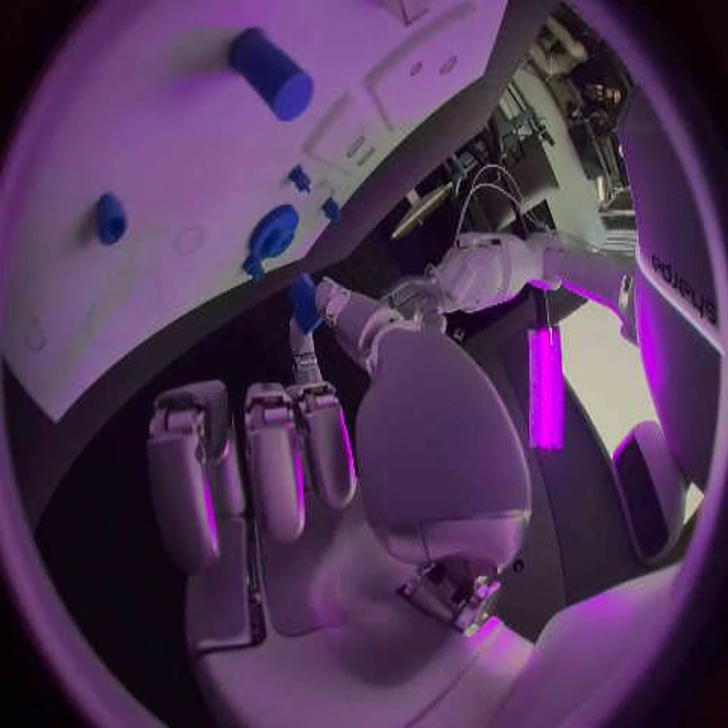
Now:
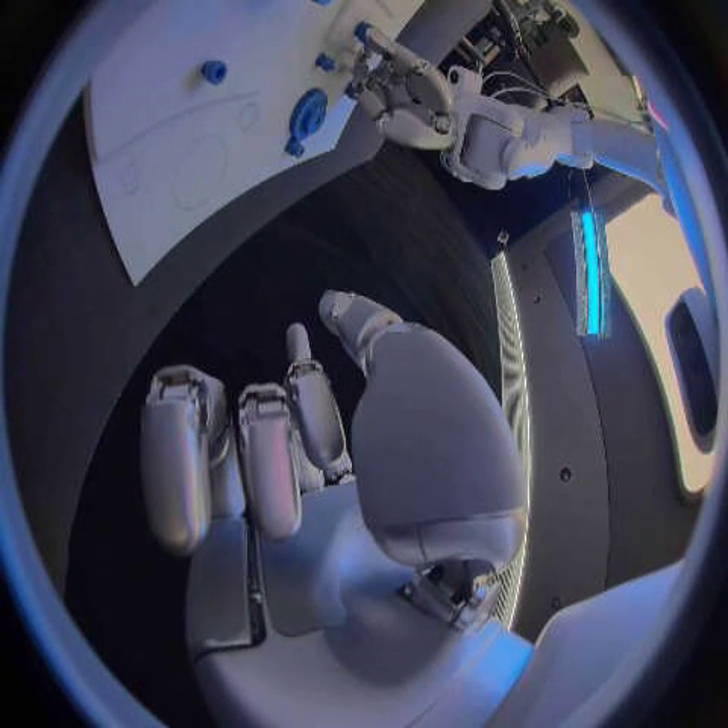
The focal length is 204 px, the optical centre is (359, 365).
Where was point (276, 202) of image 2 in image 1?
[232, 307]
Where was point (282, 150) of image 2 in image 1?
[239, 268]
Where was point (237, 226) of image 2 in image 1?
[182, 336]
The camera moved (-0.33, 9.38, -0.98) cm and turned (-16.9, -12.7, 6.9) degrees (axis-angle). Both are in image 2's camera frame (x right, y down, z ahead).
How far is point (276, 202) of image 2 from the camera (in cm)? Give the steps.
In image 1: (232, 307)
Lens distortion: too large to triangulate
Estimated depth: about 30.5 cm
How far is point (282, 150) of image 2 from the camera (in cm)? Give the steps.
In image 1: (239, 268)
Lens distortion: too large to triangulate
Estimated depth: about 20.3 cm
